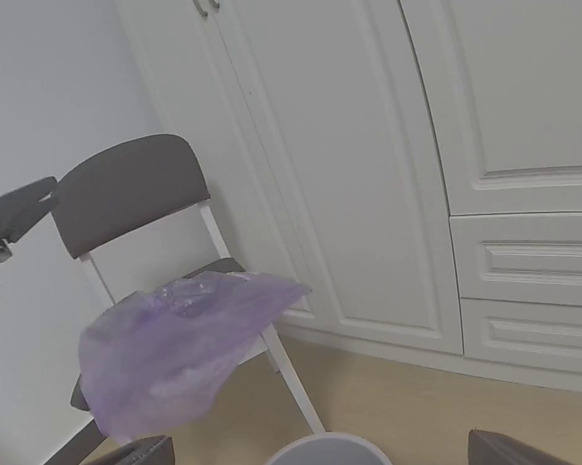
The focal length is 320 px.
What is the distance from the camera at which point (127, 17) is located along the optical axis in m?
0.843

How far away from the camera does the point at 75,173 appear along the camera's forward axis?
68.4 cm

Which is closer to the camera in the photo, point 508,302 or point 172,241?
point 508,302

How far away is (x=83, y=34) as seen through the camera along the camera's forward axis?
92.9 cm

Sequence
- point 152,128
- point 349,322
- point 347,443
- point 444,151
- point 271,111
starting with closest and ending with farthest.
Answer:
point 347,443, point 444,151, point 271,111, point 349,322, point 152,128

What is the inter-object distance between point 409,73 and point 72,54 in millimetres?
1090

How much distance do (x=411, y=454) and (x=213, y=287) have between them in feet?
1.790

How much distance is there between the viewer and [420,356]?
0.751 m

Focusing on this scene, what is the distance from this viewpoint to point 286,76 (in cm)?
62.9

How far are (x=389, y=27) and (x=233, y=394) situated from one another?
40.68 inches

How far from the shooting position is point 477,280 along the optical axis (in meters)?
0.555

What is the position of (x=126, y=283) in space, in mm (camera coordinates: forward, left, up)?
(1058, 590, -166)

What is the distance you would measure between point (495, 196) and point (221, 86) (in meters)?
0.652

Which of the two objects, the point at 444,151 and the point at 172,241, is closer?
the point at 444,151

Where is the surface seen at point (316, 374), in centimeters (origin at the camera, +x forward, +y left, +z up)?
(89.7, -7.4, -42.9)

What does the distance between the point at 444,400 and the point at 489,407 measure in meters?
0.110

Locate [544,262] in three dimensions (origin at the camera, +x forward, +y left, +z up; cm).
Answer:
(45.1, -44.0, -3.8)

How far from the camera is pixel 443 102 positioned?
1.539 ft

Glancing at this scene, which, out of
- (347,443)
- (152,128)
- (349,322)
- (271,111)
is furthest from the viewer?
(152,128)

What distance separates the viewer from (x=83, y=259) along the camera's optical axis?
0.723 meters

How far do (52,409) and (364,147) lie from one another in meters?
1.203

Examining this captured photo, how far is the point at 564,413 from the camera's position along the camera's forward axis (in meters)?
0.460

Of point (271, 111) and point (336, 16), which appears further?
point (271, 111)
